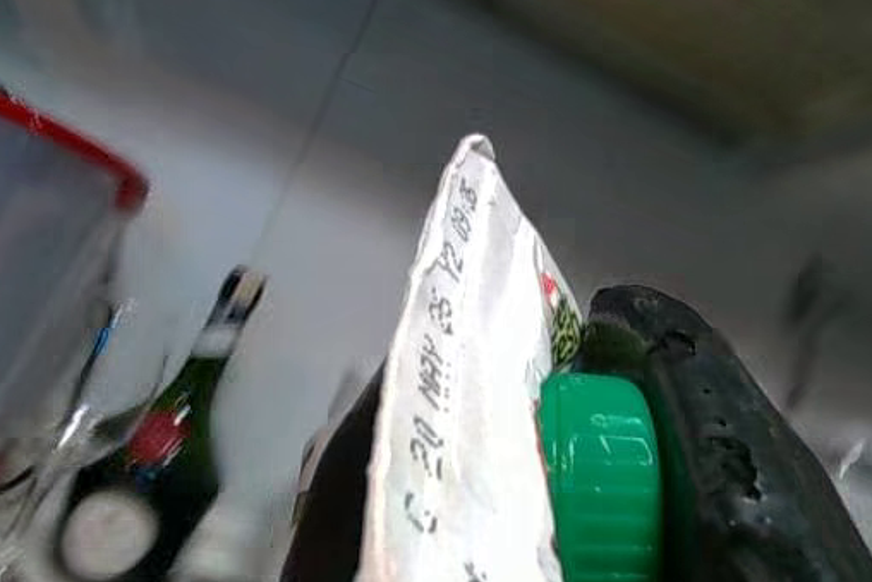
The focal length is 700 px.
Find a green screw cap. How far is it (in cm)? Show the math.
Pixel: (593, 416)
Edges: (554, 519), (662, 504)
Apparent size = √((662 - 554)² + (519 - 504)²) = 109 px
Physical size ≈ 1.0 cm
Distance from the camera = focal length × physical size / apparent size = 700 × 1.0 / 109 = 6.4 cm
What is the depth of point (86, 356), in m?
0.466
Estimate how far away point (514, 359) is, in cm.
7.2
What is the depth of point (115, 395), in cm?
49.5
